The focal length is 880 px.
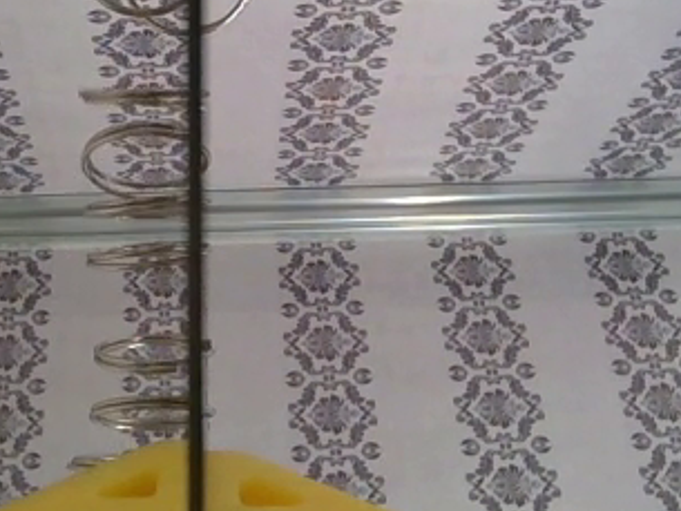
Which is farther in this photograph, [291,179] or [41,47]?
[291,179]

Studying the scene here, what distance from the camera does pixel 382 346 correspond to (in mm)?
766

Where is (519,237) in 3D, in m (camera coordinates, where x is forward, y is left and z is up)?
(0.824, -0.156, 0.018)

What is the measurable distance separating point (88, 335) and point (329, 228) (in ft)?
0.75

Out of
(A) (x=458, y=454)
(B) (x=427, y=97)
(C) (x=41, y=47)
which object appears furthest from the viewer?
(A) (x=458, y=454)

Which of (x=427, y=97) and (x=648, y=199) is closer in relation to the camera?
(x=427, y=97)

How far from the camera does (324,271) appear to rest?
785 millimetres

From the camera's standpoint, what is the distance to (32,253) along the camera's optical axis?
756mm

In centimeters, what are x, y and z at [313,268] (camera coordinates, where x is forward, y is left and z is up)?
(78.5, 2.5, -1.1)

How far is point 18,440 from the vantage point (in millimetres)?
692

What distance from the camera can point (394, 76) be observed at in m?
0.65

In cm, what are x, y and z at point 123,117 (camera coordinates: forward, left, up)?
(65.7, 16.6, 10.6)

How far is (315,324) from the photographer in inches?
30.12

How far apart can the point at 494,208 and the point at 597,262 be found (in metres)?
0.10

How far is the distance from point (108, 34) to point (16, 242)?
0.27 m

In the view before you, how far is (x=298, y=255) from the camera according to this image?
788 mm

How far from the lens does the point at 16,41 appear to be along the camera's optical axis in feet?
1.83

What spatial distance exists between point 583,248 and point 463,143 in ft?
0.54

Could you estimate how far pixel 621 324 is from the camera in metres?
0.80

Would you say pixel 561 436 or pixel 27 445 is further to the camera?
pixel 561 436

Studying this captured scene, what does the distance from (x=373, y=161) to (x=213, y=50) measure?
0.21 meters

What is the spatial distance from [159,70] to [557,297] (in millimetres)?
404

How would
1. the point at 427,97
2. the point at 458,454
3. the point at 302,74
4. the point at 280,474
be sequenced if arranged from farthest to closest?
the point at 458,454 > the point at 427,97 > the point at 302,74 > the point at 280,474
